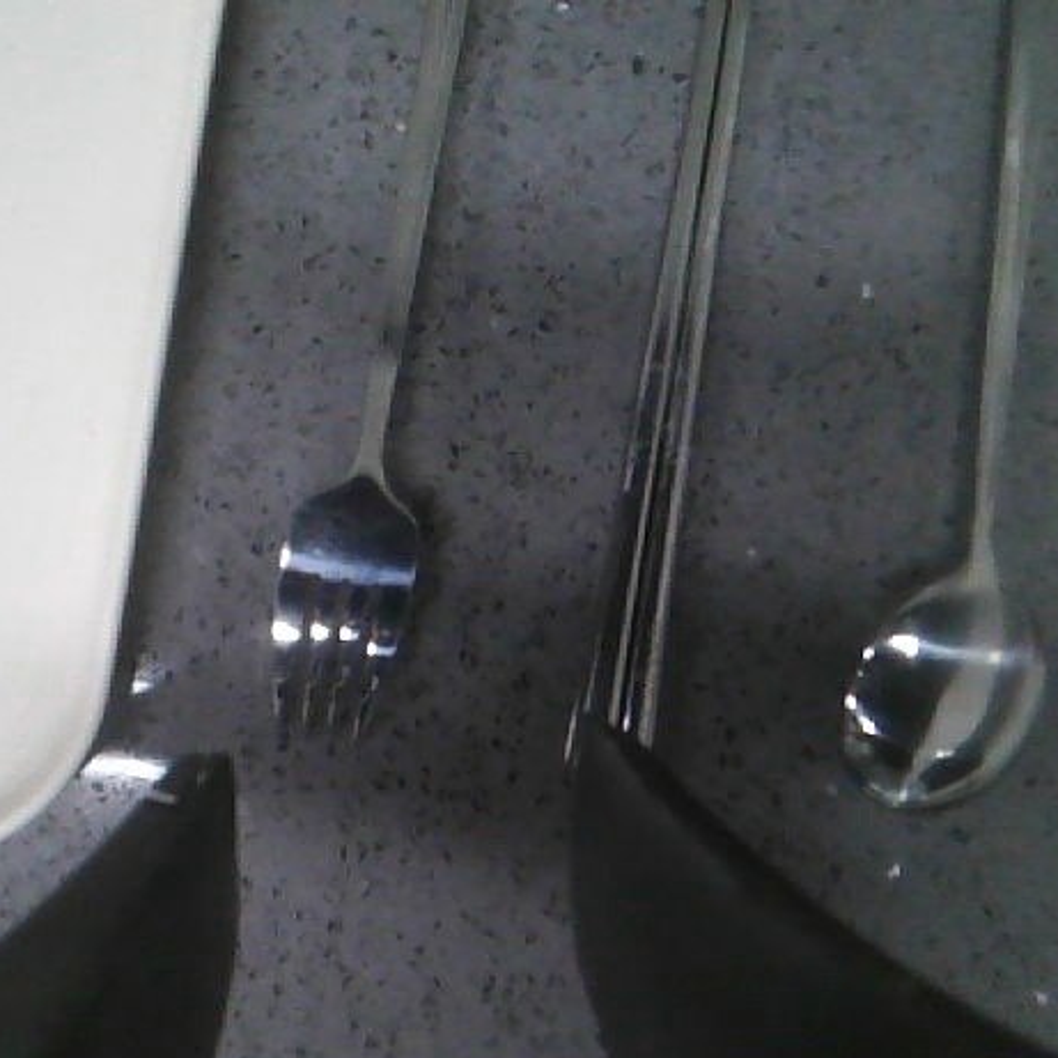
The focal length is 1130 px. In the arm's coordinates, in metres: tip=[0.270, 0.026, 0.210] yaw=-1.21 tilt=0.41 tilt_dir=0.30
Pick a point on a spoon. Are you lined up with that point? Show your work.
Spoon: pixel (944, 694)
Spot straight below the gripper: (399, 718)
Gap right in the picture ≈ 0.105 m
Gap up in the picture ≈ 0.002 m
Picture right, in the arm's axes = (cos(yaw), sin(yaw)) = (cos(-1.21), sin(-1.21)) = (0.353, -0.936)
Picture up, in the arm's axes = (-sin(yaw), cos(yaw)) = (0.936, 0.353)
Move = gap right × picture right + gap up × picture up = 0.105 × (0.353, -0.936) + 0.002 × (0.936, 0.353) = (0.039, -0.098) m
Target = tip + move = (0.270, 0.026) + (0.039, -0.098) = (0.309, -0.072) m
Length of the move = √(0.039² + (-0.098)²) = 0.105 m
Lined up (within 0.02 m)? 0.105 ≥ 0.02, so no
